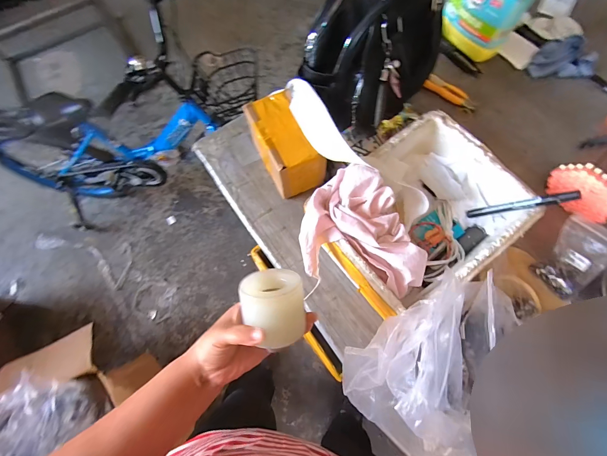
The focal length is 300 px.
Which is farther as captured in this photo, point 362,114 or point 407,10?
point 362,114

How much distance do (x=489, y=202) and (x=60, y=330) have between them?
1518 mm

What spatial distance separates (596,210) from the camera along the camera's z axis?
0.49 meters

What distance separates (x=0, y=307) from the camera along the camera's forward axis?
1212 mm

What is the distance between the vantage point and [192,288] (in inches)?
50.40

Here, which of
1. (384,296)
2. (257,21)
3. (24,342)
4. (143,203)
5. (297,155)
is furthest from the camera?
(257,21)

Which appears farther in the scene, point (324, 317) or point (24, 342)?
point (24, 342)

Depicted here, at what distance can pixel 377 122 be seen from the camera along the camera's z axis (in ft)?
1.63

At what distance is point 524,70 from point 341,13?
47.2 cm

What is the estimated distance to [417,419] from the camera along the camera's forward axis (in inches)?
12.30

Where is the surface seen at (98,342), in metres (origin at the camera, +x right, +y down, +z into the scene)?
(-0.835, 0.464, 1.203)

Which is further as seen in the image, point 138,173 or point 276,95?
point 138,173

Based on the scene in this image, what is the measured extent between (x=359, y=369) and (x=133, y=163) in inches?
44.17

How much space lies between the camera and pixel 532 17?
669mm

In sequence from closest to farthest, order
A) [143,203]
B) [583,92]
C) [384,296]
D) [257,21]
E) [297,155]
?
[384,296]
[297,155]
[583,92]
[143,203]
[257,21]

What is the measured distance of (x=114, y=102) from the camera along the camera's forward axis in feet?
2.08

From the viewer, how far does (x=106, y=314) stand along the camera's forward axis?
48.45 inches

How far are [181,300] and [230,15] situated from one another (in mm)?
1831

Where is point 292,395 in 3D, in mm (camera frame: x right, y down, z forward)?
(-45, 665, 1179)

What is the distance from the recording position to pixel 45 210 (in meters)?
1.36

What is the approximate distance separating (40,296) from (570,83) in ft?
6.34

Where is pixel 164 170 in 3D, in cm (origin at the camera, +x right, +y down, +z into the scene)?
(-55.0, -22.7, 117.2)

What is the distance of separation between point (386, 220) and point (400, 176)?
135mm
